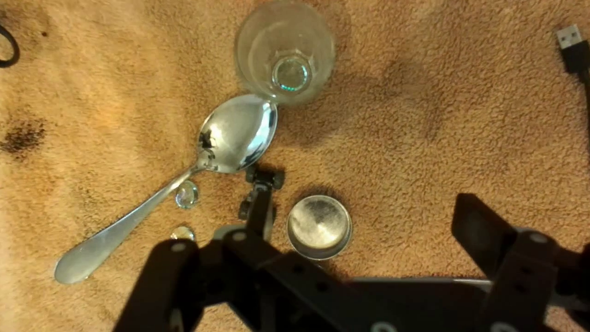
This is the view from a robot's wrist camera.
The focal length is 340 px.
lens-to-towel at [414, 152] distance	227 millimetres
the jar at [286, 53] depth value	215 millimetres
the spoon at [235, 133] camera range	207 millimetres
